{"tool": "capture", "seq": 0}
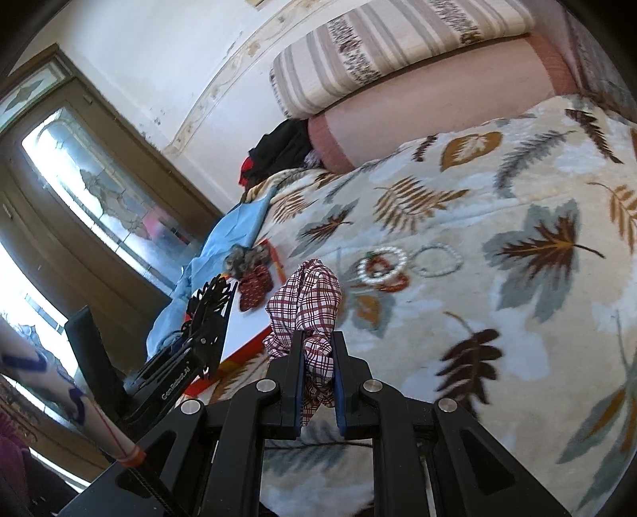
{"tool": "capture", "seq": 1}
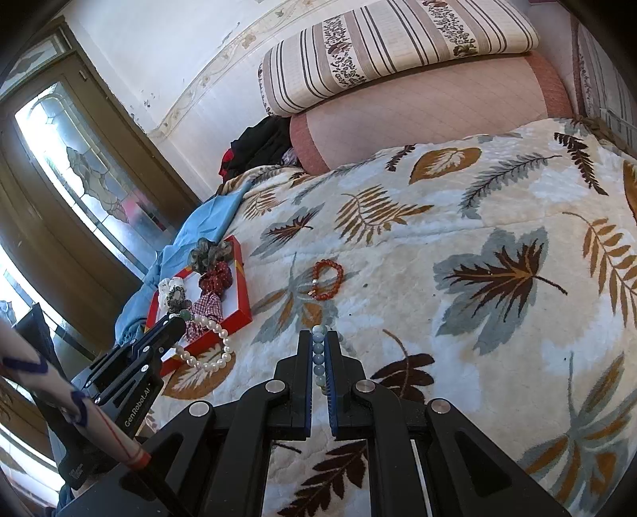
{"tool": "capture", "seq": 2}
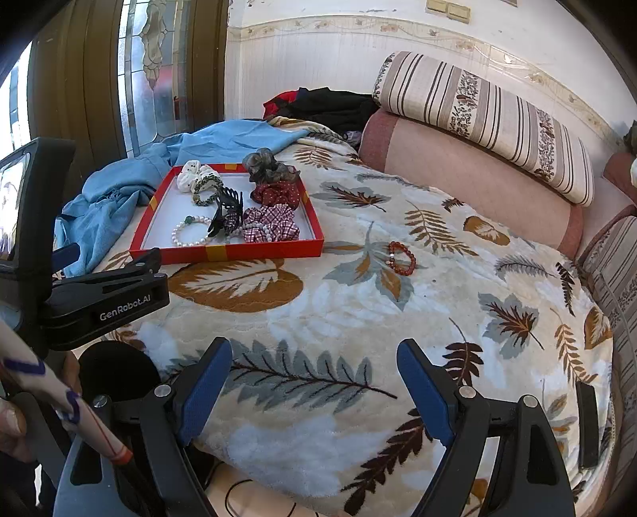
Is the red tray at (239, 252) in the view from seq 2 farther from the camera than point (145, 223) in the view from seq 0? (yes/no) No
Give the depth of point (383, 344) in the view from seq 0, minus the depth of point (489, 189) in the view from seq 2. -292mm
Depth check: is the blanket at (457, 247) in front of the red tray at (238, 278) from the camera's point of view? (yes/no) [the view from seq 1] Yes
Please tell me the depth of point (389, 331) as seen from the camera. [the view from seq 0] 244mm
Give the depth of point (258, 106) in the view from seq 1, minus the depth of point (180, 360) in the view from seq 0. 661mm
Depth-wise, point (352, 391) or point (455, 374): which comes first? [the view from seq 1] Point (352, 391)
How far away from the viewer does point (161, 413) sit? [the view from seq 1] 298mm
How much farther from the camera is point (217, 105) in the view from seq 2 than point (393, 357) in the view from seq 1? 802mm
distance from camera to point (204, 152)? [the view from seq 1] 1106mm
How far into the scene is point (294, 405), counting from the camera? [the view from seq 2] 191mm
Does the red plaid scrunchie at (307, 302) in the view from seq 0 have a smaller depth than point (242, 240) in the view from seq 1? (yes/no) Yes
